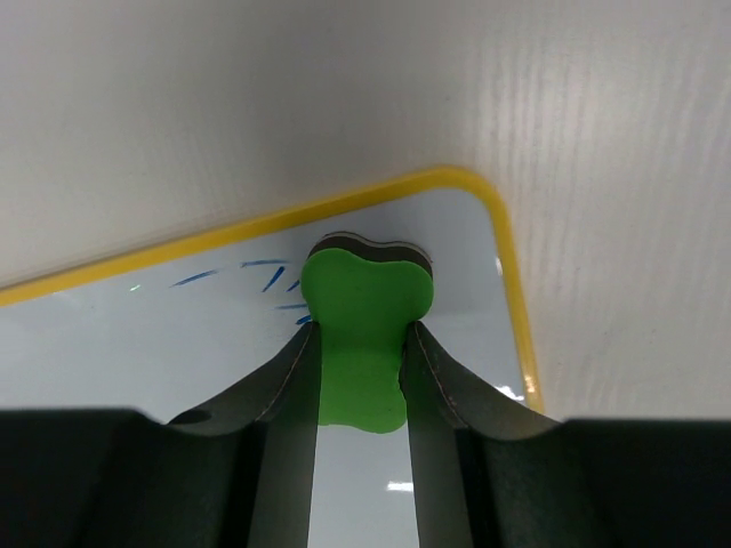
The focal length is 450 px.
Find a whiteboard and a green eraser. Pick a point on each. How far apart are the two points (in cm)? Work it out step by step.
Whiteboard: at (153, 339), depth ≈ 17.6 cm
Green eraser: at (367, 288), depth ≈ 13.4 cm
Gap across the image ≈ 8.7 cm
Depth gap = 17.6 − 13.4 = 4.2 cm
Distance = √(gap across the image² + depth gap²) = √(8.7² + 4.2²) = 9.7 cm
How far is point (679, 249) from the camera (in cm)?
14.2
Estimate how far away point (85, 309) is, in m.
0.172
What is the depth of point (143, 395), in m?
0.191
